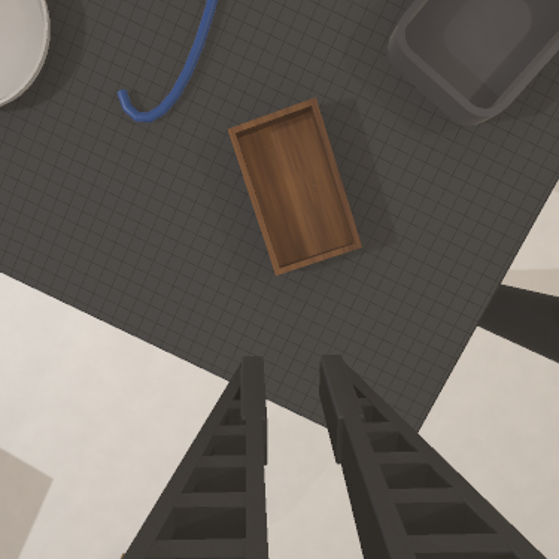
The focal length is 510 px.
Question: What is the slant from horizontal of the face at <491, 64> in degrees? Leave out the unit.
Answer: 0

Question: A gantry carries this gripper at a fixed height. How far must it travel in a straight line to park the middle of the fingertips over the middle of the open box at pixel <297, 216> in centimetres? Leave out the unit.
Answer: 6.6

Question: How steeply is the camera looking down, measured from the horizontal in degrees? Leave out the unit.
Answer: 85

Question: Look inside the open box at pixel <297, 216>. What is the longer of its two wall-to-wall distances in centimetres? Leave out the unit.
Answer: 9.1

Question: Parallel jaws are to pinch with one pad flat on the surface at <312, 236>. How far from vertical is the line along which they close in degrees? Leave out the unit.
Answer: 0

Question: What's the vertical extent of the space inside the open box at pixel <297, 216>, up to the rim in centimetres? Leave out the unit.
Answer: 1.8

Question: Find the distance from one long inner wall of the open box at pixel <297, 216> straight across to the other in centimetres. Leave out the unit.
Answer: 5.1

